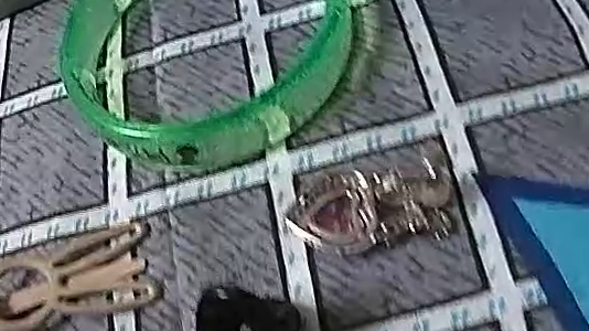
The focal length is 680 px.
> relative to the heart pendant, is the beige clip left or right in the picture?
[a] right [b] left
b
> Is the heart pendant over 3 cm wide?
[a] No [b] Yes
a
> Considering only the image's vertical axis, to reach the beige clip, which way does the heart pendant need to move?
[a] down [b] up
a
